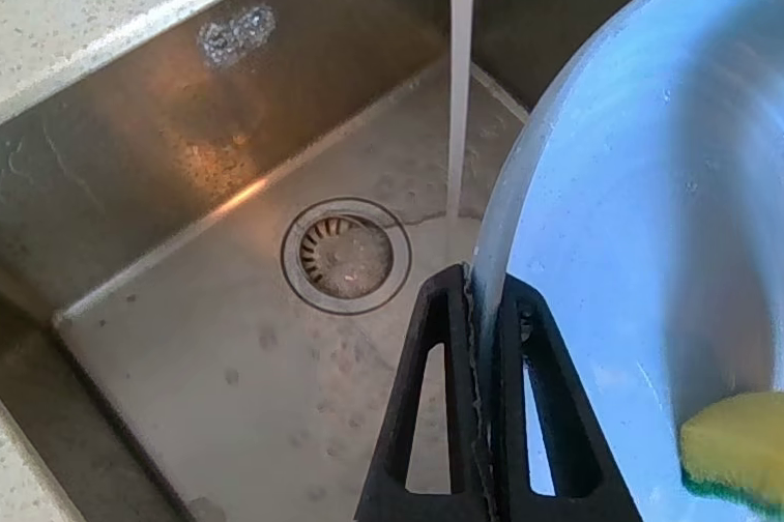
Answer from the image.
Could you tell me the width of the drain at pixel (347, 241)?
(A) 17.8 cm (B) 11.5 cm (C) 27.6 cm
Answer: B
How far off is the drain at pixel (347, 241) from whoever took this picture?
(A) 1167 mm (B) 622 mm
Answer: B
